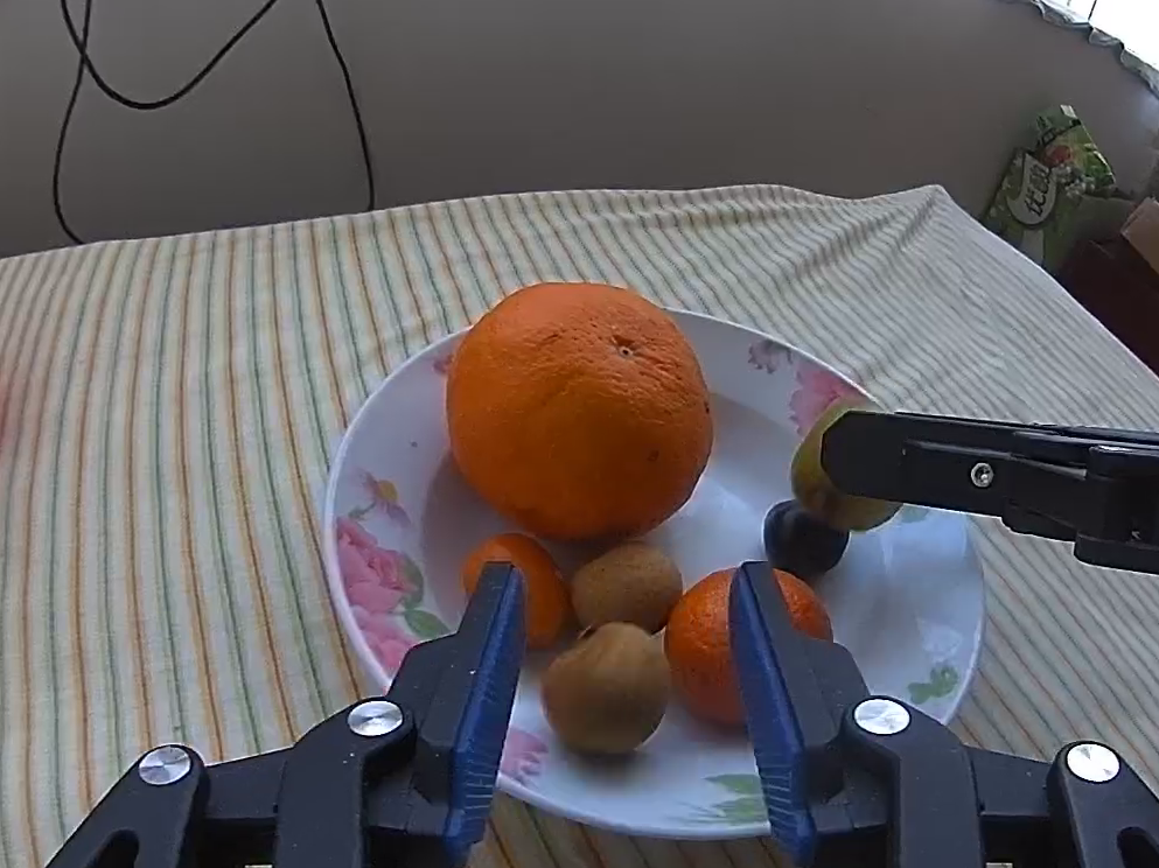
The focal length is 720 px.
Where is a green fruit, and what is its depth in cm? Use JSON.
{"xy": [819, 498], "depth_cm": 17.4}
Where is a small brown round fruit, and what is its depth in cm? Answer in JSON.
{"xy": [606, 688], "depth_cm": 13.7}
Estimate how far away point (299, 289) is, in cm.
26.7
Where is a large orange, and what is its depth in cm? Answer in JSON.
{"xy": [580, 419], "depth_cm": 16.4}
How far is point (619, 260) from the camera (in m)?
0.330
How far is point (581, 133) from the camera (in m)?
0.552
